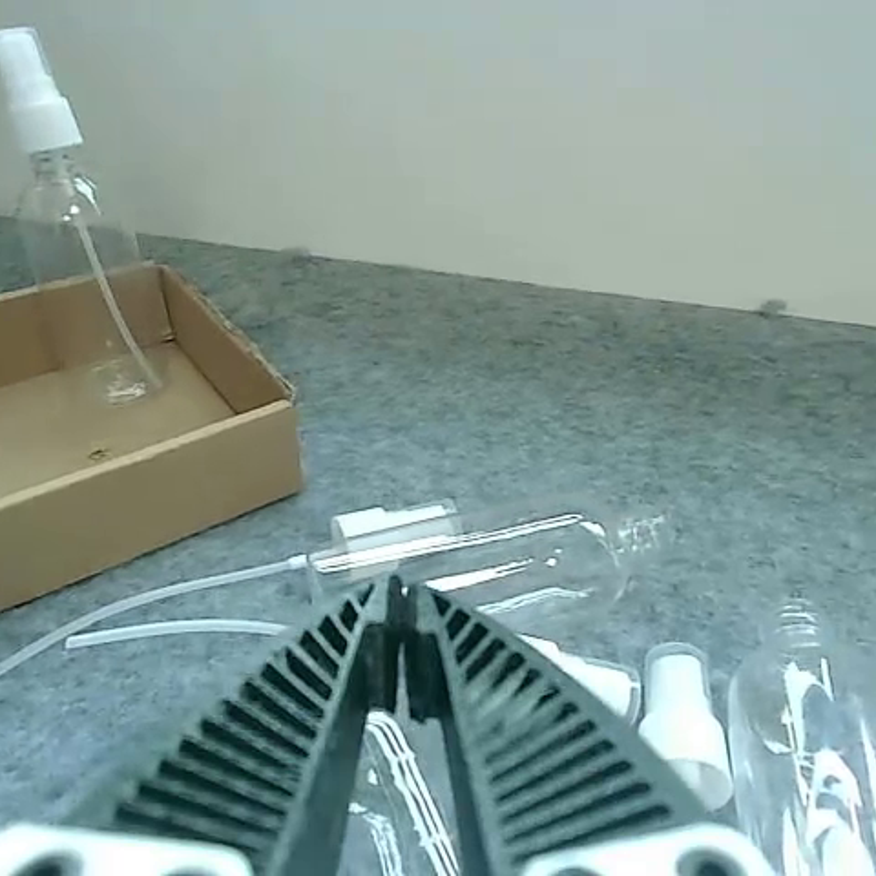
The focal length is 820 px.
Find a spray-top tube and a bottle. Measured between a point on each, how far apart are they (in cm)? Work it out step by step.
Spray-top tube: pixel (42, 117), depth ~ 29.7 cm
Bottle: pixel (73, 238), depth ~ 32.1 cm
Gap across the image ~ 3.7 cm
Depth gap = 32.1 - 29.7 = 2.4 cm
Straight-line distance = sqrt(gap across the image**2 + depth gap**2) = sqrt(3.7**2 + 2.4**2) = 4.4 cm
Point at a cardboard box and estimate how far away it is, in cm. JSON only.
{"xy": [135, 482], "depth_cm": 26.8}
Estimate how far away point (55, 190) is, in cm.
31.2
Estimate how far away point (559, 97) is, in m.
0.401
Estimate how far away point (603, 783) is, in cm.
8.5
